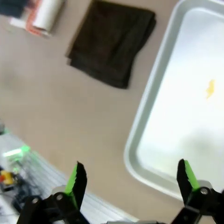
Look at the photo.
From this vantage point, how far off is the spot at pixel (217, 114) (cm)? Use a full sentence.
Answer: From the viewpoint of this photo, the spot at pixel (217, 114) is 25.0 centimetres away.
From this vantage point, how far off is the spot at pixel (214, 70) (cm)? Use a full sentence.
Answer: From the viewpoint of this photo, the spot at pixel (214, 70) is 24.8 centimetres away.
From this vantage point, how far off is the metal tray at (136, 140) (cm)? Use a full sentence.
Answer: From the viewpoint of this photo, the metal tray at (136, 140) is 30.0 centimetres away.
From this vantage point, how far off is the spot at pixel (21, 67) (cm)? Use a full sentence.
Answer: From the viewpoint of this photo, the spot at pixel (21, 67) is 48.1 centimetres away.
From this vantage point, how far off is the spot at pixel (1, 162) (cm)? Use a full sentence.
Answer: From the viewpoint of this photo, the spot at pixel (1, 162) is 64.8 centimetres away.
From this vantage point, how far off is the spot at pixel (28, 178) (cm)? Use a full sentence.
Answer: From the viewpoint of this photo, the spot at pixel (28, 178) is 68.2 centimetres away.
